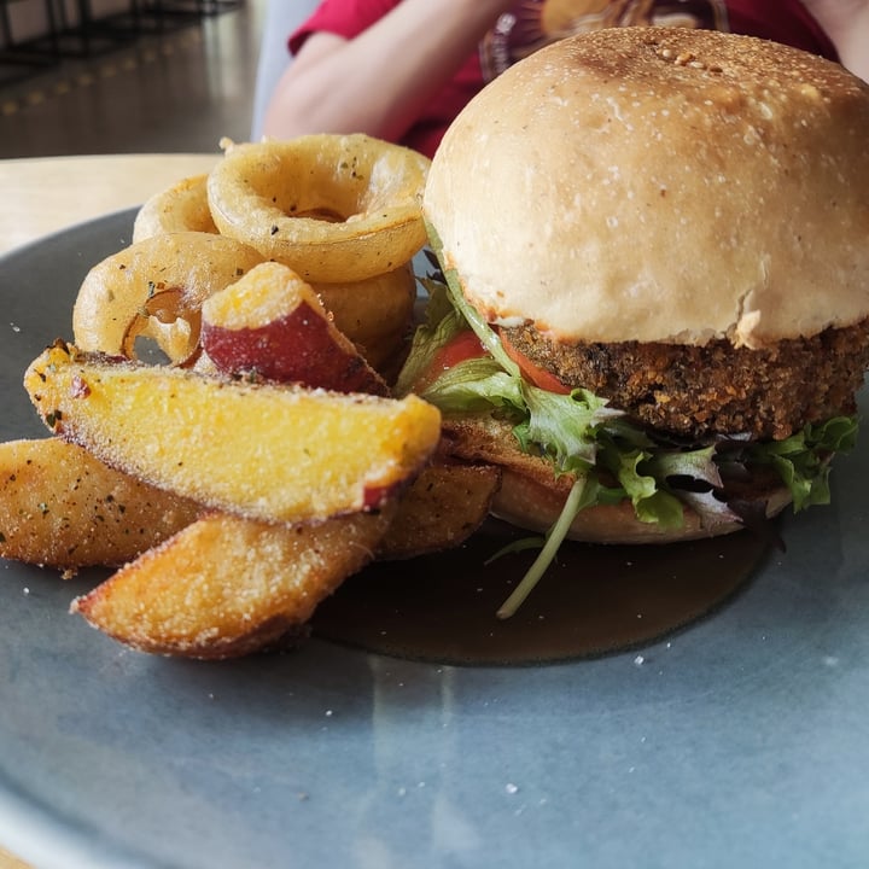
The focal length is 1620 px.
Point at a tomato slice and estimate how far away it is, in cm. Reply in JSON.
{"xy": [476, 350], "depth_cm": 44.6}
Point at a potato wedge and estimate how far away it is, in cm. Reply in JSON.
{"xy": [234, 436], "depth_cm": 34.4}
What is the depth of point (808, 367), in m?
0.40
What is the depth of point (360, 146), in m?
0.47
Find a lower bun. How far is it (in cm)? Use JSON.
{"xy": [550, 491], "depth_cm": 41.7}
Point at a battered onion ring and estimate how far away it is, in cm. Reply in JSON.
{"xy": [324, 204], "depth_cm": 47.3}
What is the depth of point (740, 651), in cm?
38.9
